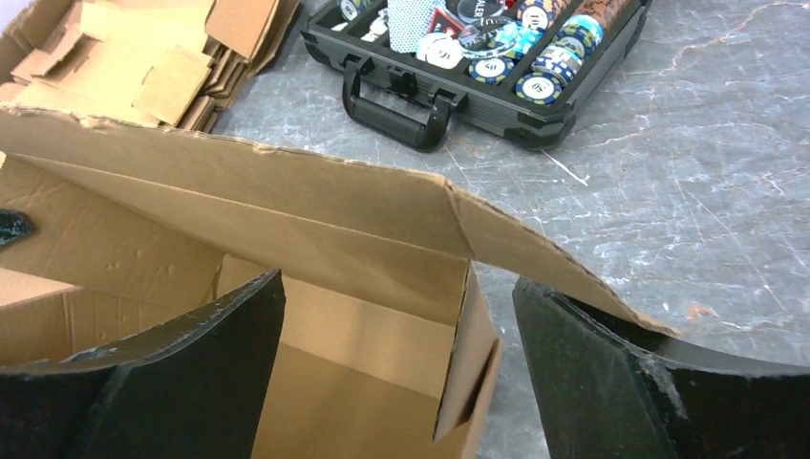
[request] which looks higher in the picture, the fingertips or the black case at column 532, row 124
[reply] the black case at column 532, row 124
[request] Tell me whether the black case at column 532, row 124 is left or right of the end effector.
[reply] right
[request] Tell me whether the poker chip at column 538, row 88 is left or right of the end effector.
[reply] right
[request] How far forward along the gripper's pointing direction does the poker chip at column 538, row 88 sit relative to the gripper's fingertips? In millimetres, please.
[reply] 255
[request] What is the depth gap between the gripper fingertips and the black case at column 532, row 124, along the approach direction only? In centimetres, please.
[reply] 21.8
